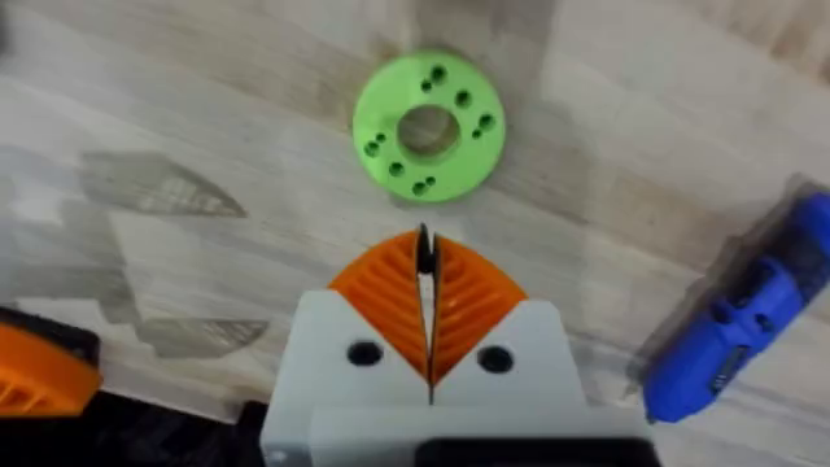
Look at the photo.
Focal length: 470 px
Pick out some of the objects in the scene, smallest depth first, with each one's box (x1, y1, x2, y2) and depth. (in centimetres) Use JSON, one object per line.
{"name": "green ring disc", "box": [353, 51, 506, 202], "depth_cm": 25.8}
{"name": "blue glue gun", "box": [643, 193, 830, 423], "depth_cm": 33.0}

